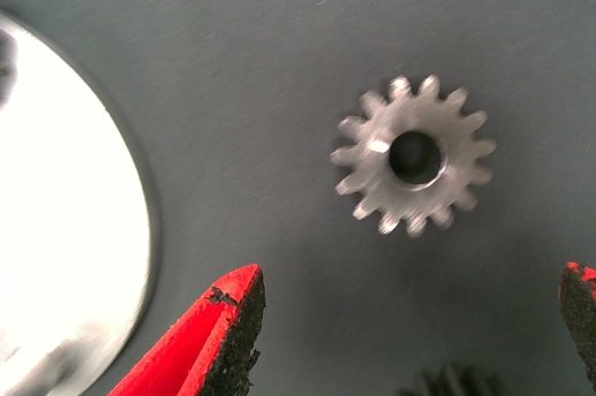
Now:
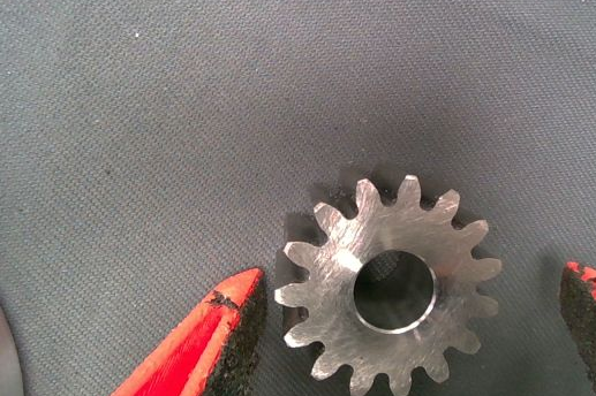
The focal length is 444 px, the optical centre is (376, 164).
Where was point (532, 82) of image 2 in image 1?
[533, 18]
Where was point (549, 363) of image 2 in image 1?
[537, 243]
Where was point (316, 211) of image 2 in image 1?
[361, 100]
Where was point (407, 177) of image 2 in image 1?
[428, 78]
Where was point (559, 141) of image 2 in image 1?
[554, 66]
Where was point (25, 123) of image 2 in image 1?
[163, 37]
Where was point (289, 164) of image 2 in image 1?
[344, 74]
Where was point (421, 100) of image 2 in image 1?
[444, 29]
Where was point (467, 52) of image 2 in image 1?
out of view
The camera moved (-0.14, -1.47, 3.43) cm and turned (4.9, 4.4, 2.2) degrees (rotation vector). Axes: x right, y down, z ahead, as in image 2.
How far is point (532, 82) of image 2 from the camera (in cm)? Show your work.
Same point in image 1: (533, 18)
Lens distortion: small
With the camera's turn undone = (533, 18) rotated by (-4.9, -4.4, -2.2) degrees = (488, 57)
Shift in x = 488 - 532 = -44 px
Pixels from centre = 488 - 376 = 112 px
Depth = (focal length × move right - pixels from centre × move ahead) / shift = (444 × (-0.14) - 112 × 3.43) / (-44) = (-62.16 - 384.16) / (-44) = -446.32 / (-44) = 10.1 cm
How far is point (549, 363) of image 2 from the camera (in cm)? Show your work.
Same point in image 1: (537, 243)
Lens distortion: small
With the camera's turn undone = (537, 243) rotated by (-4.9, -4.4, -2.2) degrees = (506, 275)
Shift in y = 275 - 363 = -88 px
Pixels from centre = 275 - 164 = 111 px
Depth = (focal length × move down - pixels from centre × move ahead) / shift = (444 × (-1.47) - 111 × 3.43) / (-88) = (-652.68 - 380.73) / (-88) = -1033.41 / (-88) = 11.7 cm
